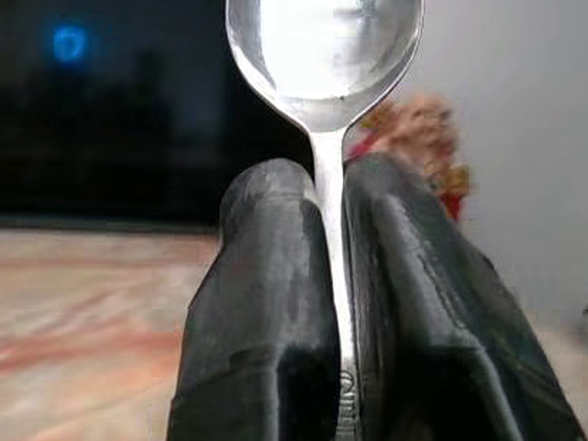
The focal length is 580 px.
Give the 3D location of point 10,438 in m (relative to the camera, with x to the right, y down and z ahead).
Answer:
(-0.194, 0.150, 0.384)

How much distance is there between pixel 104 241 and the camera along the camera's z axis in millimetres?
867

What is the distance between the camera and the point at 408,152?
152.6cm

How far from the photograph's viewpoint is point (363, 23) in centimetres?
11.5

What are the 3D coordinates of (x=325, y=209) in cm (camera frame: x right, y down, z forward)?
(0.6, -0.2, 10.7)

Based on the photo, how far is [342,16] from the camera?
0.115 metres

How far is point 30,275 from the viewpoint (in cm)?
71.3

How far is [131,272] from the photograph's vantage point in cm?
76.8

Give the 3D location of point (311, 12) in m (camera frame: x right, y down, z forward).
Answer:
(0.003, -0.042, 0.116)

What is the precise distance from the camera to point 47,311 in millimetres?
585

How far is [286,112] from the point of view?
11.3 cm

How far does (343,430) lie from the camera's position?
0.081 meters
